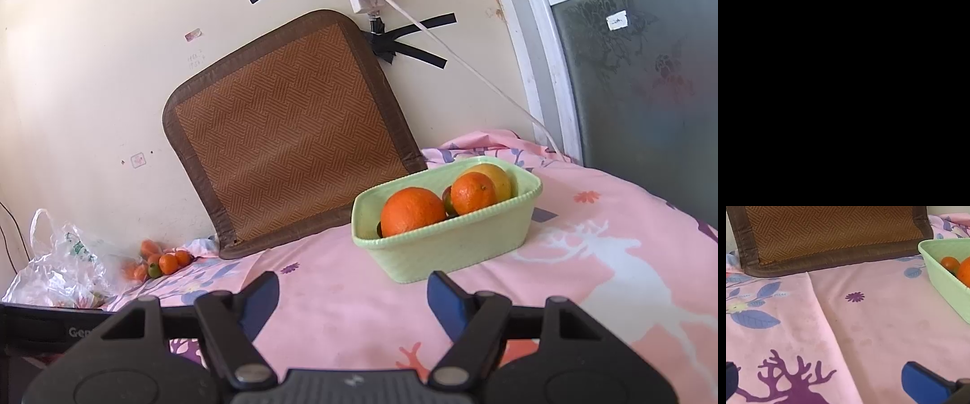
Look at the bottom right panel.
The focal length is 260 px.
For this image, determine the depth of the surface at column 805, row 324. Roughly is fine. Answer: 0.30 m
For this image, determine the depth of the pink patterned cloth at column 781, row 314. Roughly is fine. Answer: 0.31 m
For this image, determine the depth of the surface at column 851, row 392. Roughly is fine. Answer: 0.21 m
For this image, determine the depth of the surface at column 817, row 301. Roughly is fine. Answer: 0.32 m
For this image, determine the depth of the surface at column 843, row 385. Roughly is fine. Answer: 0.22 m
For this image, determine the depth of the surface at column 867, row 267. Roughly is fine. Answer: 0.41 m
